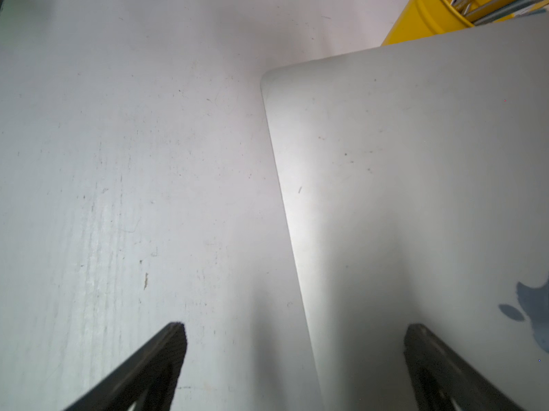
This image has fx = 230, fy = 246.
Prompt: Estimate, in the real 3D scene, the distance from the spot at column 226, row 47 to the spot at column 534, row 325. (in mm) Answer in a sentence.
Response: A straight line from the spot at column 226, row 47 to the spot at column 534, row 325 would be 310 mm long.

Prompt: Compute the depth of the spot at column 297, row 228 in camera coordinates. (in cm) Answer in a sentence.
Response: The camera sees the spot at column 297, row 228 at a depth of 11.2 cm.

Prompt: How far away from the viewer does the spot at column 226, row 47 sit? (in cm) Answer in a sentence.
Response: Measured from the camera, the spot at column 226, row 47 is 25.4 cm away.

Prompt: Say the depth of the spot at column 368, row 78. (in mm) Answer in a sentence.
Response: Looking through the camera, the spot at column 368, row 78 is about 129 mm away.

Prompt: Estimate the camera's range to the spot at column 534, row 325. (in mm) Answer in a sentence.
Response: The spot at column 534, row 325 has a depth from the camera of 91 mm.

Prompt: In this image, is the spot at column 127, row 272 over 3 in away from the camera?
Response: yes

